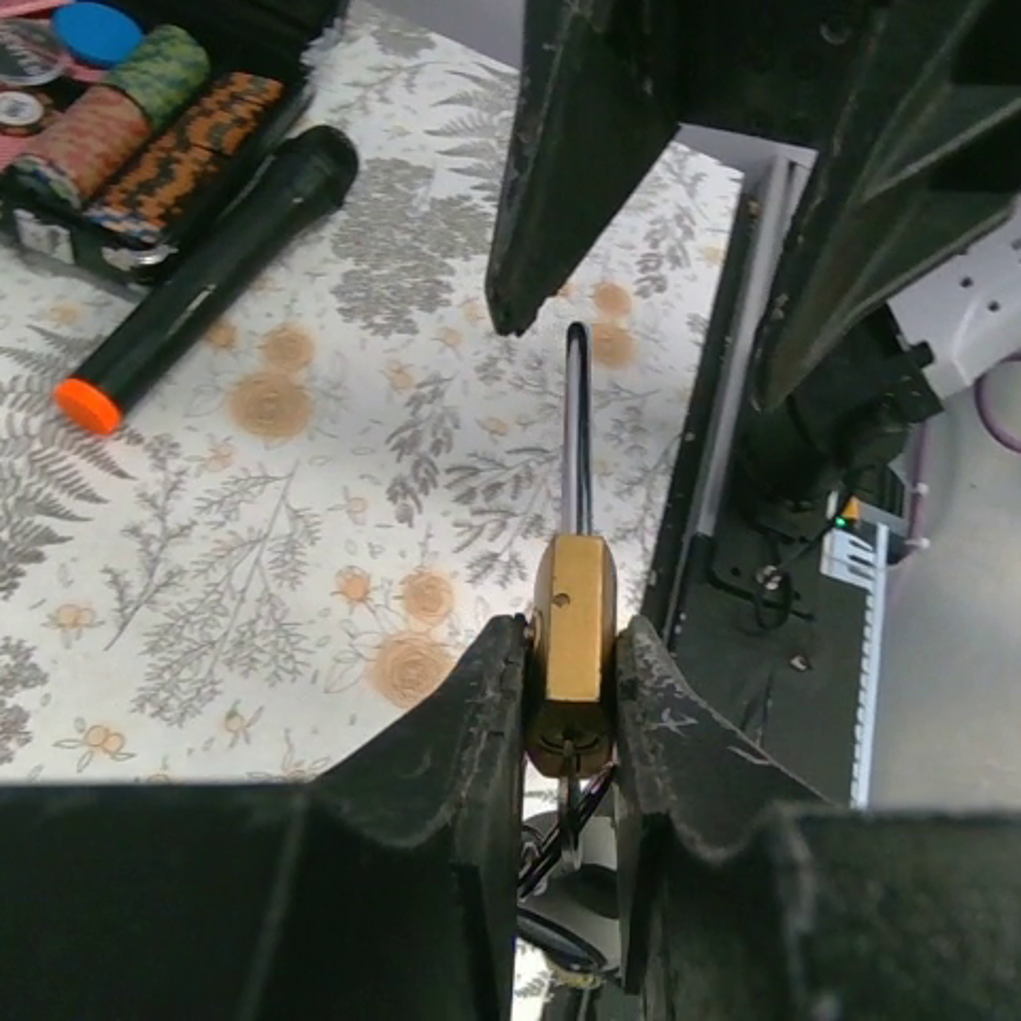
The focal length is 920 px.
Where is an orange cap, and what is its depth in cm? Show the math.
Position in the image: (77, 394)
Endpoints: (63, 381), (112, 430)
Span in pixels = √((112 − 63)² + (430 − 381)²) = 69 px
Real span ≈ 3.2 cm
Depth = focal length × real span ÷ span in pixels = 920 × 3.2 ÷ 69 = 42.7 cm
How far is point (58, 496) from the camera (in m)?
0.452
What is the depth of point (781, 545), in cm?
56.4
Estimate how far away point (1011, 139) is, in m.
0.170
